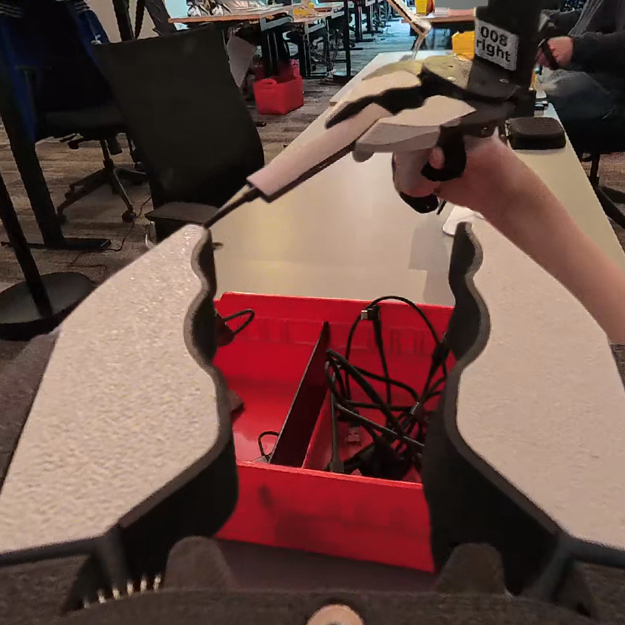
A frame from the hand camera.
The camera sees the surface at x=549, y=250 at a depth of 41.6 cm.
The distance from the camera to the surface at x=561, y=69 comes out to 176.4 cm.
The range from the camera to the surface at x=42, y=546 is 6.5 cm.
